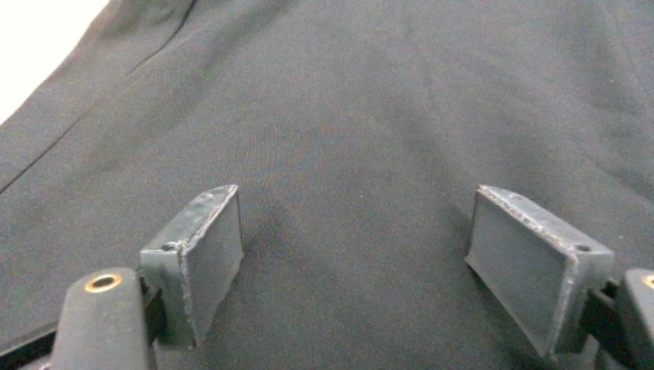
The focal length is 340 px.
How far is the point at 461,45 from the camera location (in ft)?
0.604

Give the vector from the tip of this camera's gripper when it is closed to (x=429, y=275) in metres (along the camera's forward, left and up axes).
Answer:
(0.001, -0.026, -0.022)

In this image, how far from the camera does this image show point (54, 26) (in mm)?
201

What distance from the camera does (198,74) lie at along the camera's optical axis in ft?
0.582

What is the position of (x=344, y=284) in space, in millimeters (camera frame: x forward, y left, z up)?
(115, -7, -34)

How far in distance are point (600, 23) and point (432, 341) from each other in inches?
7.46

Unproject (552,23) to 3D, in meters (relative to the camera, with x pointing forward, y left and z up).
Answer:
(0.185, -0.127, 0.091)

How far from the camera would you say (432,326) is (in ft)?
0.385

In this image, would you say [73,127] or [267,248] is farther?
[73,127]

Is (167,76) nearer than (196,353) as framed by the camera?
No

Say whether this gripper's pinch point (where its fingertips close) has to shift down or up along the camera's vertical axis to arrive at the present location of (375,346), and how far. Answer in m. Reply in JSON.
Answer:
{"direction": "down", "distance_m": 0.047}

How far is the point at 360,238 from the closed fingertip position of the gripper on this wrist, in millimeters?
25

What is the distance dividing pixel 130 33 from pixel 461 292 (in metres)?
0.218

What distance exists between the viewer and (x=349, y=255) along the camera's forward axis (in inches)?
5.11

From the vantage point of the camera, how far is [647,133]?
0.148 metres

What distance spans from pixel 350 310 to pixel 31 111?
18.8 centimetres

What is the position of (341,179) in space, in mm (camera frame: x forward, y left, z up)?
(147, -7, 3)

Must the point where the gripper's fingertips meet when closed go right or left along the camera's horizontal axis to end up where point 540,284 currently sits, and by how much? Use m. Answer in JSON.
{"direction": "right", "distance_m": 0.038}

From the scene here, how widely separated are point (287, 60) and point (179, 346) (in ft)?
0.503

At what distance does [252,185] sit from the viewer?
0.146 meters

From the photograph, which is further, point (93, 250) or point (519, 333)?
point (93, 250)

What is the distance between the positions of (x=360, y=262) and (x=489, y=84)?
0.115m

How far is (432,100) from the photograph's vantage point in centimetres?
16.4

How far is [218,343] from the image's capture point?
0.331 ft

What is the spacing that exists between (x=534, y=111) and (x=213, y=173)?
0.152 meters
